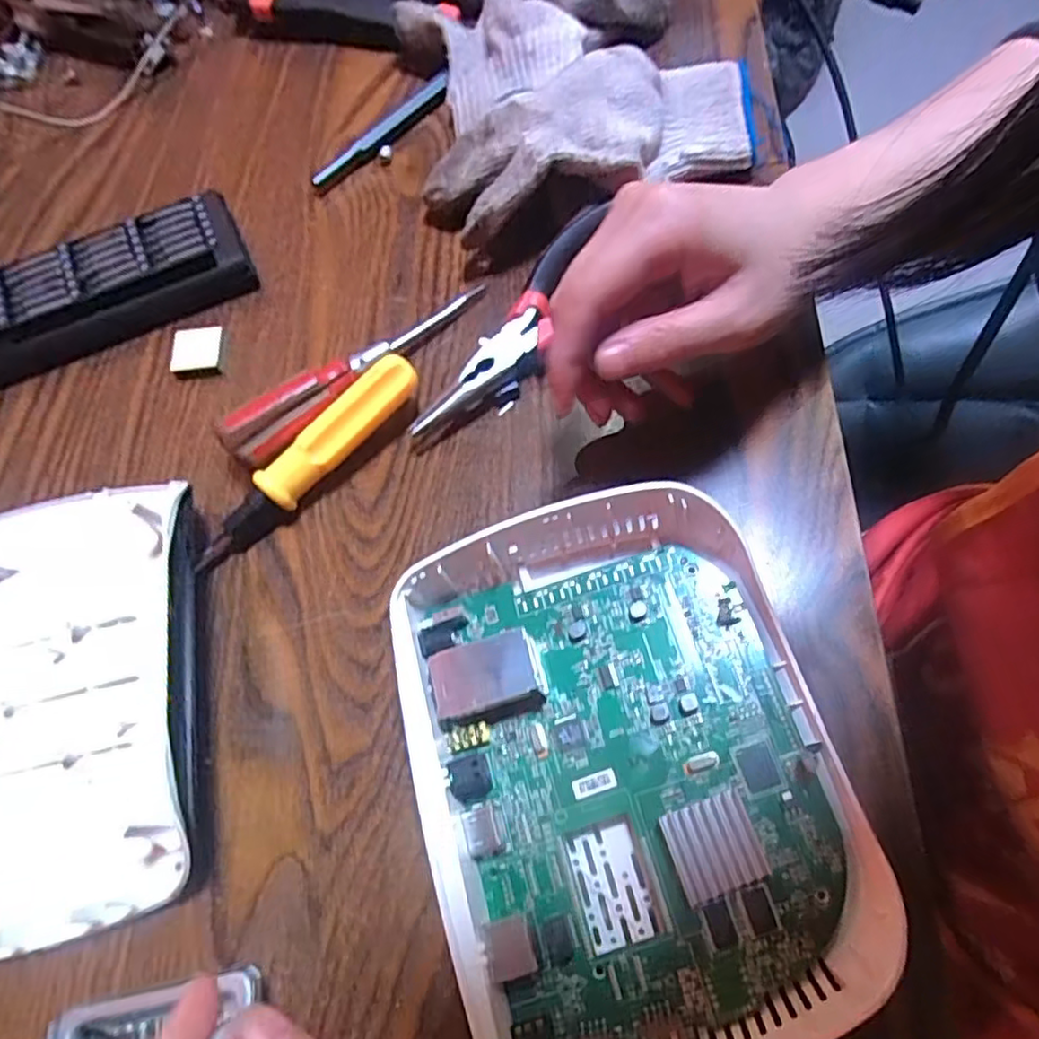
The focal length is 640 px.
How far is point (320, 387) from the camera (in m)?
0.289
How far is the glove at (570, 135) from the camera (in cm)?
33.2
